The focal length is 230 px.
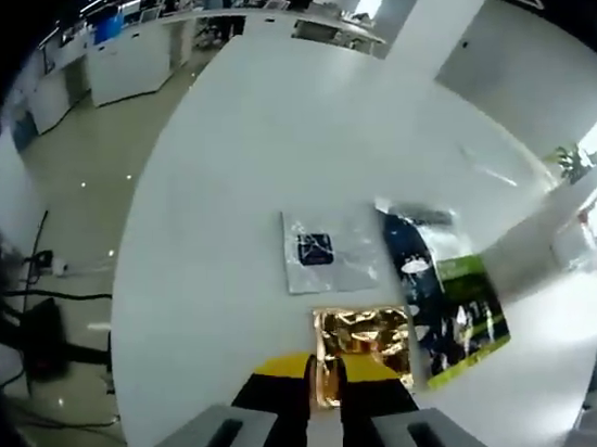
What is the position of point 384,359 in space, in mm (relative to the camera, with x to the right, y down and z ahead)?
(51, 83, 115)

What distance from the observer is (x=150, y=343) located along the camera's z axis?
0.335ft

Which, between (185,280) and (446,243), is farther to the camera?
(446,243)

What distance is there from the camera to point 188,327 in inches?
4.47

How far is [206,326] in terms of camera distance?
11.6 centimetres

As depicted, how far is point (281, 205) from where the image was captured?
17.2cm

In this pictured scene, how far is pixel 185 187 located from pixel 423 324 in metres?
0.207

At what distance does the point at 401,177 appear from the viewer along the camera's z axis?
0.224 meters

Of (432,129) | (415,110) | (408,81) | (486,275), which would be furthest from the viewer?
(408,81)

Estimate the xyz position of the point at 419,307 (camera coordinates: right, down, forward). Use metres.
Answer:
(0.085, 0.058, 0.138)

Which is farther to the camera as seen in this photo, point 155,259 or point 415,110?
point 415,110

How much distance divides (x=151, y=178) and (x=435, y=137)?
0.401 m

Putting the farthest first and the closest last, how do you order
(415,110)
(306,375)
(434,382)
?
(415,110) → (434,382) → (306,375)

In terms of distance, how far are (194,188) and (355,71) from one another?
463mm

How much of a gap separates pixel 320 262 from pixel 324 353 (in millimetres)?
60

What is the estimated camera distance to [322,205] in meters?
0.180

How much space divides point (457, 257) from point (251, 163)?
0.203 meters

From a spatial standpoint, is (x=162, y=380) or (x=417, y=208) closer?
(x=162, y=380)

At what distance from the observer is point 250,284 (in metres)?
0.135

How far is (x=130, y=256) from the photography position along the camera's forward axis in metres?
0.129

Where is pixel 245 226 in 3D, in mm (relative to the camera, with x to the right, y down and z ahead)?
(-37, 1, 157)

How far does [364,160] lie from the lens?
0.226 m

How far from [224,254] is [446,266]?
0.175 meters
